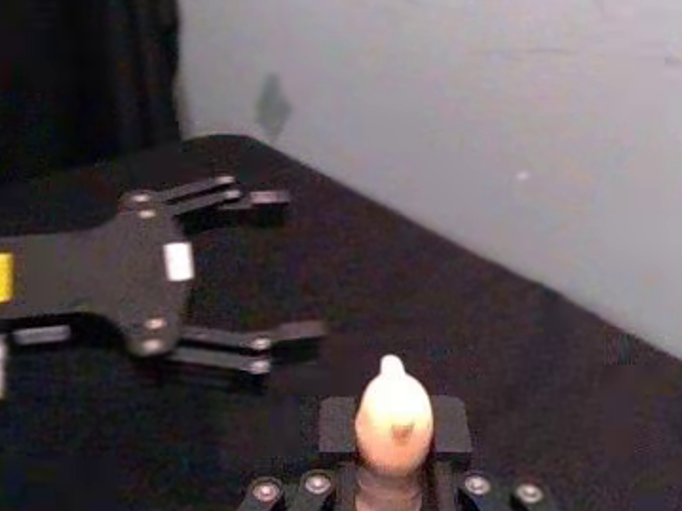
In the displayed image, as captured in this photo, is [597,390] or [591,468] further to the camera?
[597,390]

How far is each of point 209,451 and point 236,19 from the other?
19.74 inches

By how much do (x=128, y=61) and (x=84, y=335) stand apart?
25.13 inches

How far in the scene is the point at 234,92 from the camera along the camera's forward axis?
82.4 cm

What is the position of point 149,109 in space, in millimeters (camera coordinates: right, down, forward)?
(-235, -180, 907)

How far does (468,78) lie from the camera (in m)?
0.532

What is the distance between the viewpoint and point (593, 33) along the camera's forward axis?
43.5cm

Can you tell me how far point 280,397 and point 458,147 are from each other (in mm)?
238

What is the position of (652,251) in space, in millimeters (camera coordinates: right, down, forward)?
(191, -3, 456)

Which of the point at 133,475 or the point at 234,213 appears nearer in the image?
the point at 234,213

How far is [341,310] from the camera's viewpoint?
1.698 feet

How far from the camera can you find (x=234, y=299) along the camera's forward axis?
538 mm

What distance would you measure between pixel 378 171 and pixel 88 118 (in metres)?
0.442

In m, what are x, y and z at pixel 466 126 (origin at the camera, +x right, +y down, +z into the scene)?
(0.094, -0.097, 0.551)

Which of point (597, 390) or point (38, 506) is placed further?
point (597, 390)

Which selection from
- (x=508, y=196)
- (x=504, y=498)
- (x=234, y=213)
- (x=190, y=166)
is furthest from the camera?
(x=190, y=166)

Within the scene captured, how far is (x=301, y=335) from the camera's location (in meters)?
0.303

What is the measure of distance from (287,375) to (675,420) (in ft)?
0.720

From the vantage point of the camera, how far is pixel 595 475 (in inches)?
14.97

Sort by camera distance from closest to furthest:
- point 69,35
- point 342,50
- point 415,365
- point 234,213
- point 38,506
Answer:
point 234,213, point 38,506, point 415,365, point 342,50, point 69,35

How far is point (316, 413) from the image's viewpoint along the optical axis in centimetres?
43.3

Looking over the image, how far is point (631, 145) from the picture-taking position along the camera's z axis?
1.447 ft

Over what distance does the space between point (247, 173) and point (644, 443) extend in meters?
0.454
